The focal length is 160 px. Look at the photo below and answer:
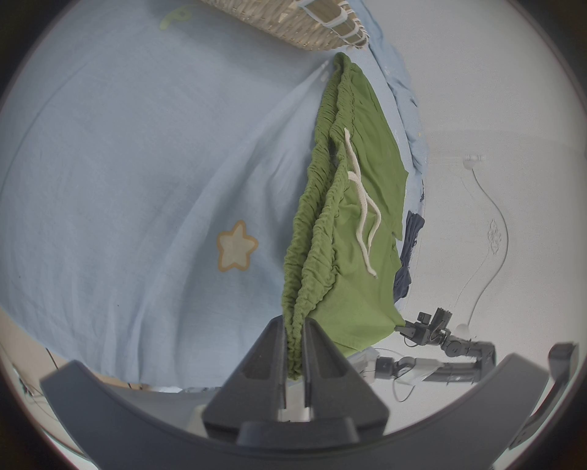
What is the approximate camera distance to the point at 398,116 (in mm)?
479

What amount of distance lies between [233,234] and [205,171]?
48mm

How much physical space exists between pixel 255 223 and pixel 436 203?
1338 mm

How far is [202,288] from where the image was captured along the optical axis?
3.87 inches

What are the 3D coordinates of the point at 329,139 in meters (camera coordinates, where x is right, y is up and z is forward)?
(0.038, 0.100, 0.148)

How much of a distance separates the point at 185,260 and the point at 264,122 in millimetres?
120

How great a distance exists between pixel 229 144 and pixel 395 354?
1158mm

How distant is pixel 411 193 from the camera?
65.2 cm

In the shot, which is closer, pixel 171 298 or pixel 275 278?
pixel 171 298

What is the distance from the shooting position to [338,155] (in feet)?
0.465

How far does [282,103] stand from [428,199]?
4.326 ft

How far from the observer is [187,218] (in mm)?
87

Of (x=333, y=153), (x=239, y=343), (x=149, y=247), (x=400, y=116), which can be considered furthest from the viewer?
(x=400, y=116)

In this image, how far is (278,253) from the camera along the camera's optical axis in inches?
5.56

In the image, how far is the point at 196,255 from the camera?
9.4 centimetres

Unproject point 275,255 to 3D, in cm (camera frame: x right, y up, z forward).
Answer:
(-1.6, -1.8, 14.0)

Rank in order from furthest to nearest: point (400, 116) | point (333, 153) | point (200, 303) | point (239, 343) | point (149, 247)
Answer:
1. point (400, 116)
2. point (333, 153)
3. point (239, 343)
4. point (200, 303)
5. point (149, 247)

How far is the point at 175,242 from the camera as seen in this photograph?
0.275 ft

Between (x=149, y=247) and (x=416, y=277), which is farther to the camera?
(x=416, y=277)

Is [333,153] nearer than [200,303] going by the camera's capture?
No

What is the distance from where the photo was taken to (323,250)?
104 millimetres

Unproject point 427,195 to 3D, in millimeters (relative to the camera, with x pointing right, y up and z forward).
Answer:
(1022, 300, 961)

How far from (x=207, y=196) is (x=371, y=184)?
22.2cm
